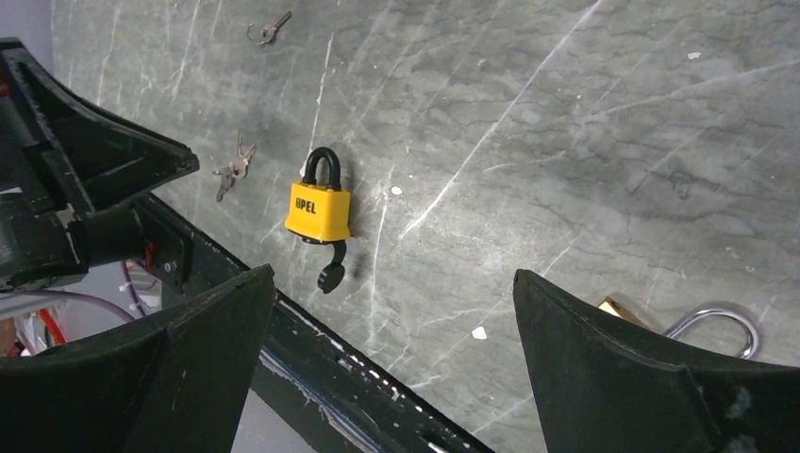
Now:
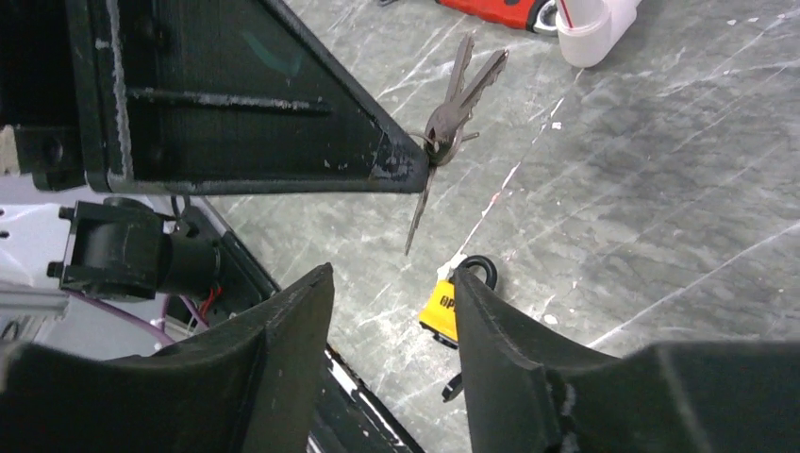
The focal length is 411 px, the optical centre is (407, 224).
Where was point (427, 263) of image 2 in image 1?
[290, 168]
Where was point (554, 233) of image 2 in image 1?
[379, 101]
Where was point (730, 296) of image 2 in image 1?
[537, 118]
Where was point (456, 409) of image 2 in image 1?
[348, 294]
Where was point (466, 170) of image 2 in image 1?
[292, 58]
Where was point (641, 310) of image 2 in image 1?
[465, 157]
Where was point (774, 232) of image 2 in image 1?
[566, 32]
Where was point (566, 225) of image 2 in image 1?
[387, 88]
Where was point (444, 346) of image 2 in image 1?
[321, 244]
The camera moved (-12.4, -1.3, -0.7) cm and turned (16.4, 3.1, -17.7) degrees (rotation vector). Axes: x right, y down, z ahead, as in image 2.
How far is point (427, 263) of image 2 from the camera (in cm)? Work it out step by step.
Match in image 1: (290, 168)
Lens distortion: small
Corrected for the turn = (290, 168) rotated by (-16.4, -3.1, 17.7) degrees = (272, 248)
Shift in x = 272 − 427 = -155 px
Pixels from centre = 272 − 407 = -135 px
Depth = (focal length × move right − pixels from centre × move ahead) / shift = (411 × (-12.4) − (-135) × (-0.7)) / (-155) = (-5096.4 − 94.5) / (-155) = -5190.9 / (-155) = 33.5 cm
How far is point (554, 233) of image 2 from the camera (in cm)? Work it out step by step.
Match in image 1: (379, 101)
Lens distortion: small
Corrected for the turn = (379, 101) rotated by (-16.4, -3.1, 17.7) degrees = (378, 214)
Shift in x = 378 − 554 = -176 px
Pixels from centre = 378 − 407 = -29 px
Depth = (focal length × move right − pixels from centre × move ahead) / shift = (411 × (-12.4) − (-29) × (-0.7)) / (-176) = (-5096.4 − 20.3) / (-176) = -5116.7 / (-176) = 29.1 cm
